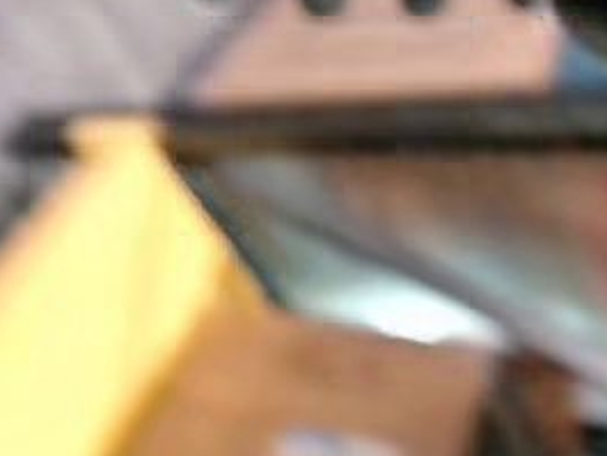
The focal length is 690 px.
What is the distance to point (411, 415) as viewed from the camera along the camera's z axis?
19.70 inches

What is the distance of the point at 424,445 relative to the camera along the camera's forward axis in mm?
483

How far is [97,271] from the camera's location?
56.9 centimetres

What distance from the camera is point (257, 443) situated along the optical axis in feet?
1.763

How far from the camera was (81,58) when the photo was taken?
795mm

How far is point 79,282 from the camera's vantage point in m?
0.555
